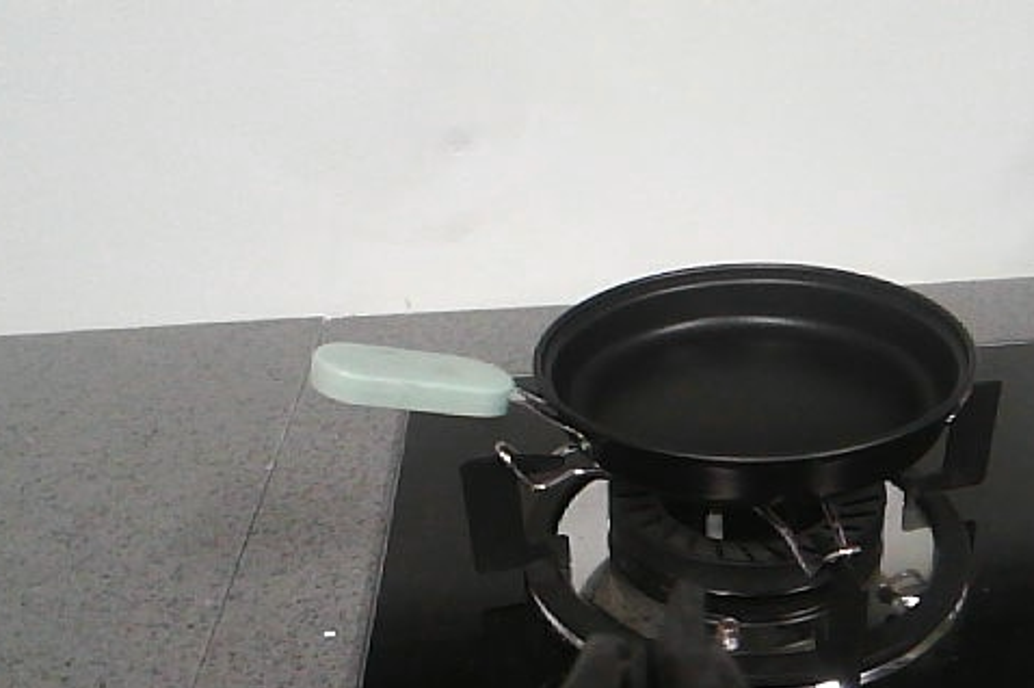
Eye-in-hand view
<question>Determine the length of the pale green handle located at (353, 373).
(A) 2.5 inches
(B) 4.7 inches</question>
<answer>(A) 2.5 inches</answer>
